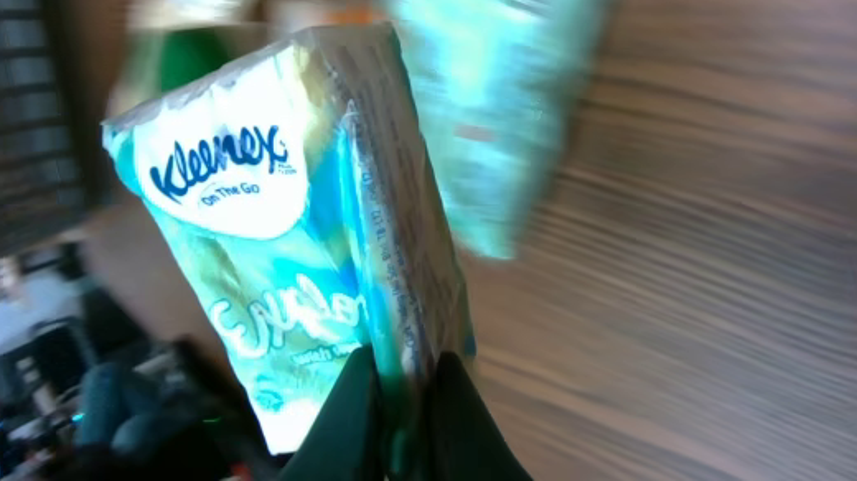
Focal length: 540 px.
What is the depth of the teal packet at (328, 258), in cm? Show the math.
Actual size ≈ 6.4 cm
Edge pixels: (236, 61), (413, 439)
Apparent size = √((413 - 236)² + (439 - 61)²) = 417 px
Depth = focal length × actual size / apparent size = 540 × 6.4 / 417 = 8.3 cm
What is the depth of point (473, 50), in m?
0.185
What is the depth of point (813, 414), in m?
0.160
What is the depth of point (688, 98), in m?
0.161
